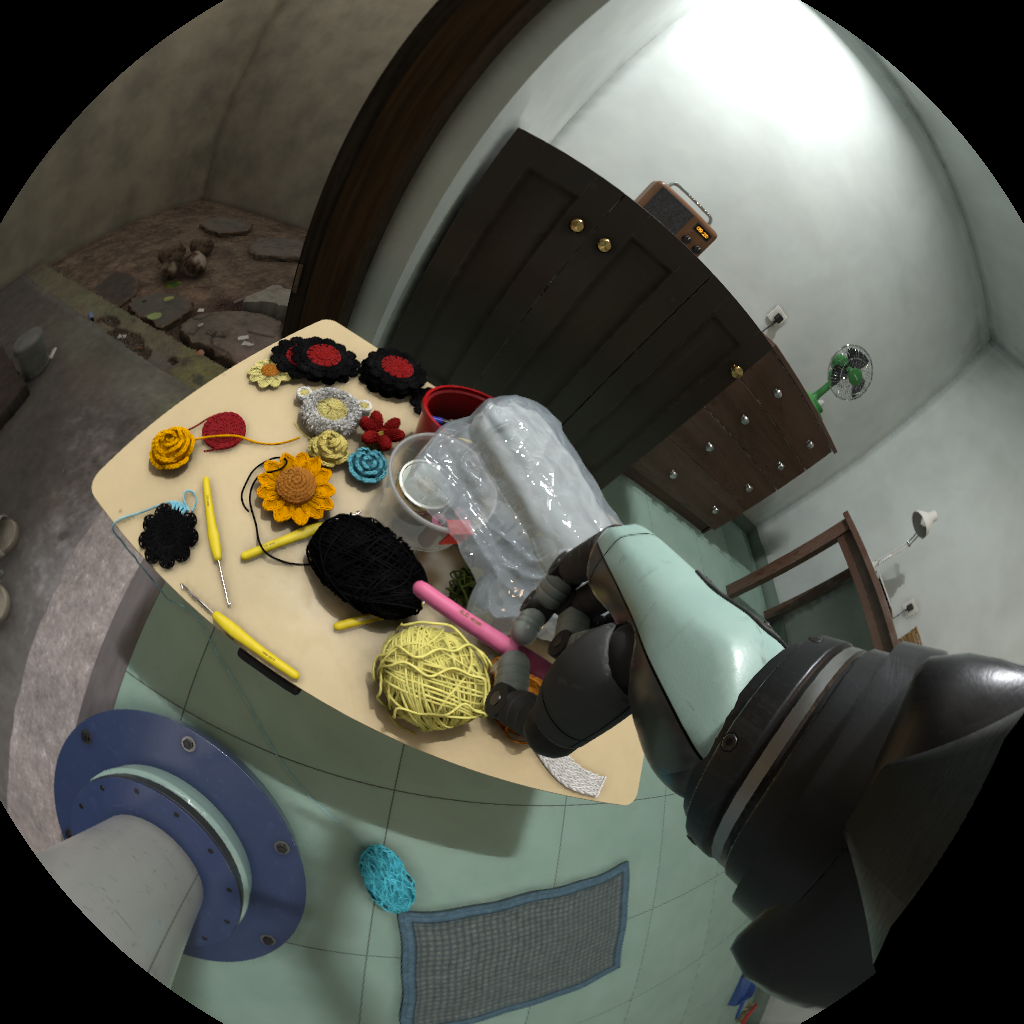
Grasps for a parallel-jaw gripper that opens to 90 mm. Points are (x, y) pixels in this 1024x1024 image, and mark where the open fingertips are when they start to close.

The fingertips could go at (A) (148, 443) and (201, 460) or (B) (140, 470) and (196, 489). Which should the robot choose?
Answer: A

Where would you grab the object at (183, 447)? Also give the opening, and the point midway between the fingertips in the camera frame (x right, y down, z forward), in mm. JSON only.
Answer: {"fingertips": [[143, 464], [205, 438]], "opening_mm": 81, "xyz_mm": [-359, -65, 250]}

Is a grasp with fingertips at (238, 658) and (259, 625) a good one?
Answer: Yes

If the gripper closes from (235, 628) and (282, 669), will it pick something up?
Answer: No

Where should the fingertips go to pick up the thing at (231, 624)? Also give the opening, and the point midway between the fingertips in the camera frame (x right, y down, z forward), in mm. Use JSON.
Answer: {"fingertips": [[225, 648], [246, 617]], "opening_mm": 35, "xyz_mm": [-239, 104, 228]}

